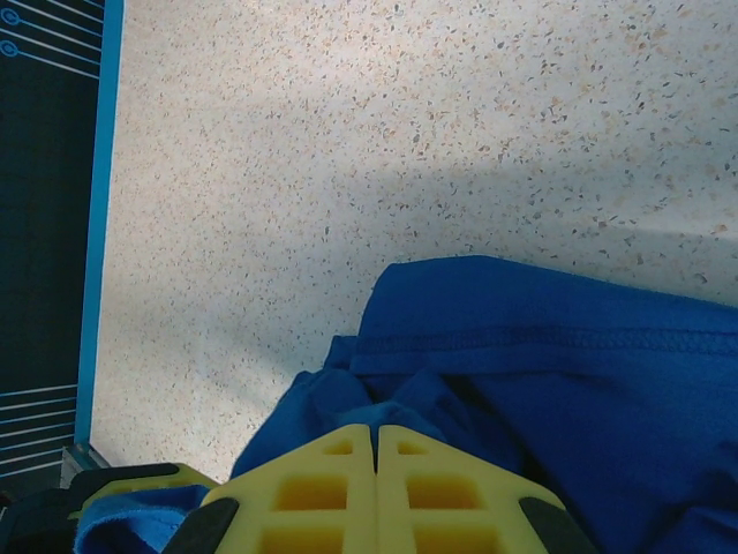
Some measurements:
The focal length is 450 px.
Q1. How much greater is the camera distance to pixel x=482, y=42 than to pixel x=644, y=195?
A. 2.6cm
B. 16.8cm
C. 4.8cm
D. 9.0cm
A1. C. 4.8cm

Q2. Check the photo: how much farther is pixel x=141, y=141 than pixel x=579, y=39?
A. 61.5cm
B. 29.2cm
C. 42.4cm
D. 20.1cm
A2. B. 29.2cm

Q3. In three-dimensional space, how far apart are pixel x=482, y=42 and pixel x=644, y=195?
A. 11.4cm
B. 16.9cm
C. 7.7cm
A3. A. 11.4cm

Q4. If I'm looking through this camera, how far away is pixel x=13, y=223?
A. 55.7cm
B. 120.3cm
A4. A. 55.7cm

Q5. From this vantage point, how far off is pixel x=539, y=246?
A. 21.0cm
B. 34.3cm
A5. A. 21.0cm

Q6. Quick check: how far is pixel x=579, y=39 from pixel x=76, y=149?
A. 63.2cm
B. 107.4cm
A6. A. 63.2cm

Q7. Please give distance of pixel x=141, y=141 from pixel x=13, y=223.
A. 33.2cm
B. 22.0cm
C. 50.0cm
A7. B. 22.0cm

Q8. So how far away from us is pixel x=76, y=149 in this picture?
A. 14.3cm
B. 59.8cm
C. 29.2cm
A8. B. 59.8cm

